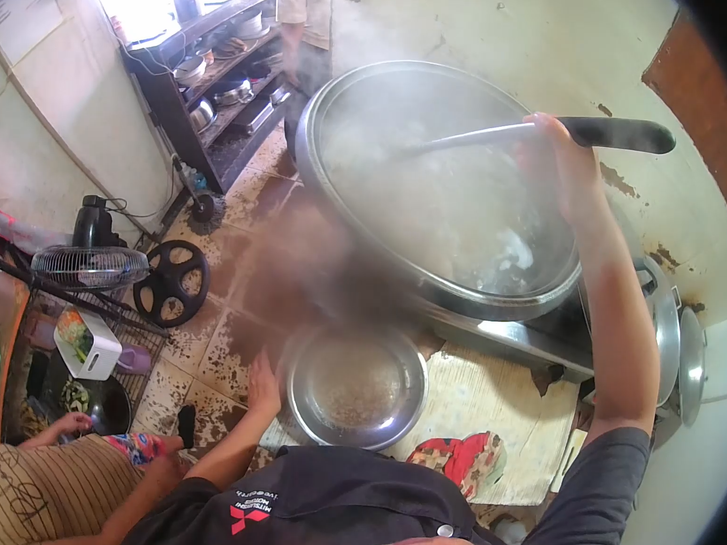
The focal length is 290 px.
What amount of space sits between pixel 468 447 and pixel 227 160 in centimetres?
179.5

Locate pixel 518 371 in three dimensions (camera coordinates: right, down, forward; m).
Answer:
(0.368, 0.224, 0.579)

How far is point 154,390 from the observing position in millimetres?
1136

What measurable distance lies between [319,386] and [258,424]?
0.14 m

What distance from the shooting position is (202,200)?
1488 mm

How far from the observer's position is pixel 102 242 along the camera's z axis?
0.76 metres

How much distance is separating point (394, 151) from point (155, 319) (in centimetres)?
147.2

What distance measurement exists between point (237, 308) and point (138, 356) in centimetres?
61.2

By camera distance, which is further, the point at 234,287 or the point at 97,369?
the point at 234,287

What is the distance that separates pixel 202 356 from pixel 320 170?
1.32 metres

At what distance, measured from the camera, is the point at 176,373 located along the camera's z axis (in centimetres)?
119.7

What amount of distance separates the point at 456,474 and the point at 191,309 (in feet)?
4.65

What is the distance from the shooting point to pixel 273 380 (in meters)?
0.49

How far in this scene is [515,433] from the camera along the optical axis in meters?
0.53

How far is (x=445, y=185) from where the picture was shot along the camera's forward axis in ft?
1.48

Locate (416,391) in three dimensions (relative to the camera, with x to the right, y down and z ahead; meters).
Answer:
(0.101, 0.218, 0.501)

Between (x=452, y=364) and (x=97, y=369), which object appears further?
(x=97, y=369)

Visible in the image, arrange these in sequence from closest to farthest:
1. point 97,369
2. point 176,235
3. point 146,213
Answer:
point 97,369, point 146,213, point 176,235

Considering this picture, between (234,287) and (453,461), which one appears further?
(234,287)

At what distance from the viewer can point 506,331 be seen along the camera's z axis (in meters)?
0.48

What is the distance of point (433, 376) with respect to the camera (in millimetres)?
556

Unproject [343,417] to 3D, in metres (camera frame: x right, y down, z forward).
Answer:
(-0.034, 0.274, 0.501)

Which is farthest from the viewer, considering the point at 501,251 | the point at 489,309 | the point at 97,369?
the point at 97,369
